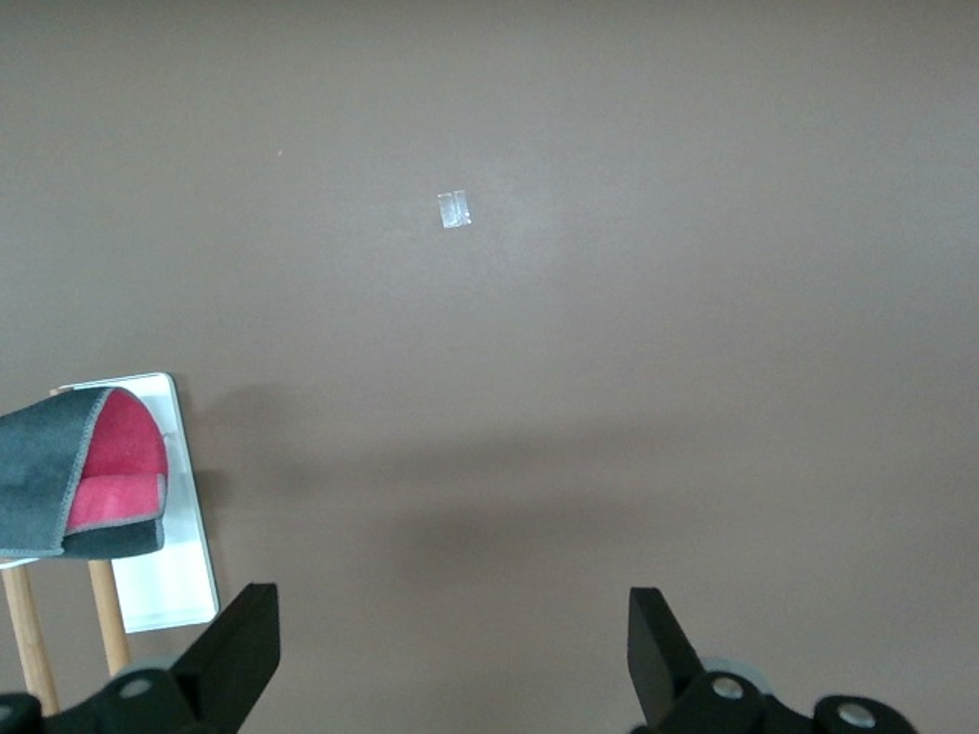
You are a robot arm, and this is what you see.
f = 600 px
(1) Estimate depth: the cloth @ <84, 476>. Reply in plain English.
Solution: It's about 44.5 centimeters away.
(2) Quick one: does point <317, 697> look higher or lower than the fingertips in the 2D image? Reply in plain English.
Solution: In the 2D image, point <317, 697> appears lower than the fingertips.
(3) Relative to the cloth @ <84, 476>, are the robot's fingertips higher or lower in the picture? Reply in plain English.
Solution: The robot's fingertips are lower in the picture.
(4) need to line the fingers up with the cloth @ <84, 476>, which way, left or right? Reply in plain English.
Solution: It's left for the cloth @ <84, 476>.
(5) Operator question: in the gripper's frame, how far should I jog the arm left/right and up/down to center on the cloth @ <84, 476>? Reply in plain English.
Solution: It's 30.0 centimeters to the left and 4.0 centimeters down.
